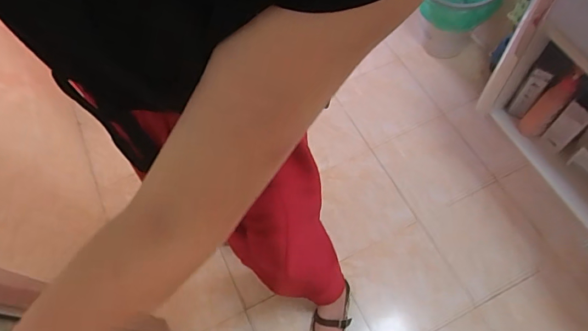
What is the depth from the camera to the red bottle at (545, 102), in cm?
91.1
